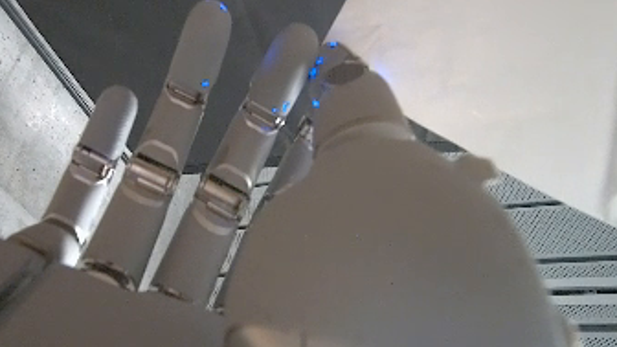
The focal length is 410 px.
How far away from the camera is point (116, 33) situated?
67.8 centimetres

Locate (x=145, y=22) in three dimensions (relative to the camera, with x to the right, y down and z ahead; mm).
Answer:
(-278, -239, 664)

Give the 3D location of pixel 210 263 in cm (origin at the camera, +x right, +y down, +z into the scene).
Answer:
(-2.9, 2.4, 11.3)

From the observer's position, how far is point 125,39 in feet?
2.26

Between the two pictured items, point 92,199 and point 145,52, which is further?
point 145,52

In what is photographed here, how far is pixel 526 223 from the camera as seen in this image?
1.52m

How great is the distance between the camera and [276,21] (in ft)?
2.20

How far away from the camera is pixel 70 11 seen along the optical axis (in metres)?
0.64

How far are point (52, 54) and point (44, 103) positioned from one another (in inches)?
5.56

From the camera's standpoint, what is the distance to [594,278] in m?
1.41

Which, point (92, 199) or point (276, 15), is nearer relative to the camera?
point (92, 199)

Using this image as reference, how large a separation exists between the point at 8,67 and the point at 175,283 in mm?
837

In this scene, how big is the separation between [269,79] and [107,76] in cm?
73.7

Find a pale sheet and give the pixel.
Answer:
(515, 19)

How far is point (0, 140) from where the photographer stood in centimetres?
66.2

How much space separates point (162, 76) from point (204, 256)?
71.5 centimetres

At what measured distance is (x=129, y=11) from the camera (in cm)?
64.7
